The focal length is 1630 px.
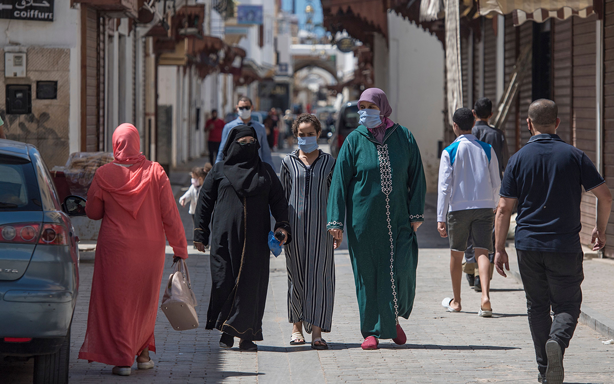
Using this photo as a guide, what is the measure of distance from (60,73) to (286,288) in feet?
20.5

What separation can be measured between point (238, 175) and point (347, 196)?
86cm

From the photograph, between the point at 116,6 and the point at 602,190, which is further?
the point at 116,6

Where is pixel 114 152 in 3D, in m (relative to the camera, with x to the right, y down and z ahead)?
(-1.20, -0.24, 10.17)

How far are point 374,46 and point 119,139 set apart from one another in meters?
36.3

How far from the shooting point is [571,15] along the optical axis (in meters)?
17.5

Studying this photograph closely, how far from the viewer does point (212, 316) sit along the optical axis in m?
11.3

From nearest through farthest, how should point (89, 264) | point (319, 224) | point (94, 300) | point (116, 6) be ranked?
1. point (94, 300)
2. point (319, 224)
3. point (89, 264)
4. point (116, 6)

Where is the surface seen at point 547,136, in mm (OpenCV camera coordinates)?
(1426, -329, 9687)

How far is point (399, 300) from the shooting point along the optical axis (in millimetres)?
11305

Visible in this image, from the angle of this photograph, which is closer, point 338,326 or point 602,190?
point 602,190

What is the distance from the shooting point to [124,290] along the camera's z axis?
9.83m

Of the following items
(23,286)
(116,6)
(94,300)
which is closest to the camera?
(23,286)

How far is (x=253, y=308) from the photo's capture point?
36.5 ft

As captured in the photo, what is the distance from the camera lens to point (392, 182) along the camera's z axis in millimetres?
11312

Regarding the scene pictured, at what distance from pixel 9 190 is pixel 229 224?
279cm

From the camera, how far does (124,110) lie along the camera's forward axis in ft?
107

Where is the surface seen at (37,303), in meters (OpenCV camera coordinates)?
(-1.36, 0.56, 8.23)

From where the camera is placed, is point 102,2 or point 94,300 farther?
point 102,2

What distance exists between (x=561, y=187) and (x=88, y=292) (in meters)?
6.95

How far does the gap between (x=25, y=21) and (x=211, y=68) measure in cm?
3829

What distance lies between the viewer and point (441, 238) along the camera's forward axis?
2366 centimetres

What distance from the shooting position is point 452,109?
21.6 meters
